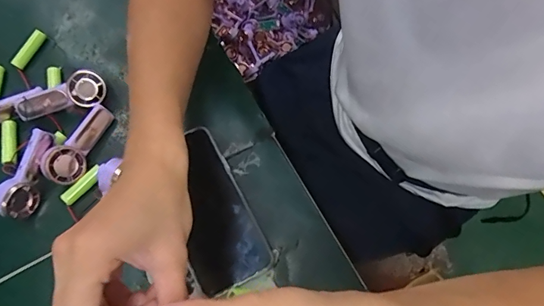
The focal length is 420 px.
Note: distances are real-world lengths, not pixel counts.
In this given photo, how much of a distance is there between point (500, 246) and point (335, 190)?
705mm

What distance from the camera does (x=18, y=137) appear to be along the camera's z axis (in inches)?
18.18

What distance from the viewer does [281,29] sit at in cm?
111.0

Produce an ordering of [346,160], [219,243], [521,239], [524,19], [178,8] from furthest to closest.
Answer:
[521,239] > [346,160] > [219,243] > [178,8] > [524,19]

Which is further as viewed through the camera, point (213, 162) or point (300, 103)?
point (300, 103)

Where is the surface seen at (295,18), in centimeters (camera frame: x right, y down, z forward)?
(6.3, -36.1, 113.5)

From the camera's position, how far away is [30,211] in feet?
1.415

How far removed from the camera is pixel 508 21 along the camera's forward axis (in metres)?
0.233

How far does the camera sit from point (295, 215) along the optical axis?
445mm

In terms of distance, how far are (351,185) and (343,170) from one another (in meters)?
0.025

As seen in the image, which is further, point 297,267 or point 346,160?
point 346,160

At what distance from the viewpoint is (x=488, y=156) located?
12.50 inches

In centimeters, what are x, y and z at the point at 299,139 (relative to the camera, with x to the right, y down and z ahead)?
(4.1, -2.0, 62.4)

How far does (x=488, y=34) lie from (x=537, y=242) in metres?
0.967

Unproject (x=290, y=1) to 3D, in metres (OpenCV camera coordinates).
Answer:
(0.051, -0.415, 1.159)

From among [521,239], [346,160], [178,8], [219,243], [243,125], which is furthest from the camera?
[521,239]

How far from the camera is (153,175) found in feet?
0.926

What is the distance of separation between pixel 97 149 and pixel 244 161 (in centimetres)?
16.0

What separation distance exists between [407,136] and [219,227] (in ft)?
0.680

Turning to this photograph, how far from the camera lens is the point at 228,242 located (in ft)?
1.384

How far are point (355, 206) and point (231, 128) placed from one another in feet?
0.759

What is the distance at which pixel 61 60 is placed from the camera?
49.0cm
